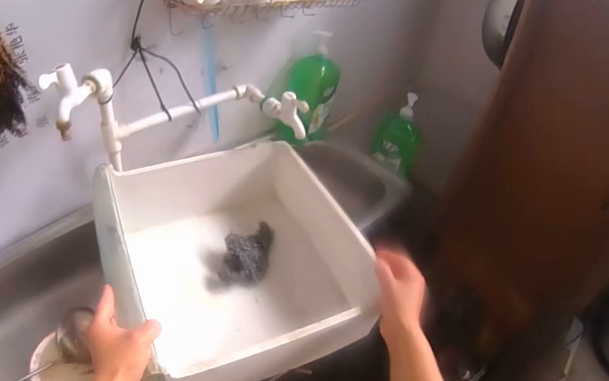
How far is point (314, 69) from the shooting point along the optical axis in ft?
3.044

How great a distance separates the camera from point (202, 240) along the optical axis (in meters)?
0.692

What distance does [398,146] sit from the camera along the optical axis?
1021 millimetres

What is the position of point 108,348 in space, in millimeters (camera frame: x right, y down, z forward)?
(-186, 152, 334)

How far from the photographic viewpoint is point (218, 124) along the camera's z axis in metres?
0.865

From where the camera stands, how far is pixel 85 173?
0.645m

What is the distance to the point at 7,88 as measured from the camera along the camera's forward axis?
41.3cm

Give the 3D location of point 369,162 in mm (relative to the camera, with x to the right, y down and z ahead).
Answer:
(167, -71, 1011)

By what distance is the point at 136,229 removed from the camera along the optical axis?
2.249 feet

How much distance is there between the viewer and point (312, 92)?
0.954 meters

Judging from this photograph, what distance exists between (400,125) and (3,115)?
87.8 cm

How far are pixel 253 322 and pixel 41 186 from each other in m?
0.451

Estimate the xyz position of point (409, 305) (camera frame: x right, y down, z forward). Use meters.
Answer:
(0.129, 0.131, 0.456)

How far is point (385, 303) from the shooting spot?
0.472 m
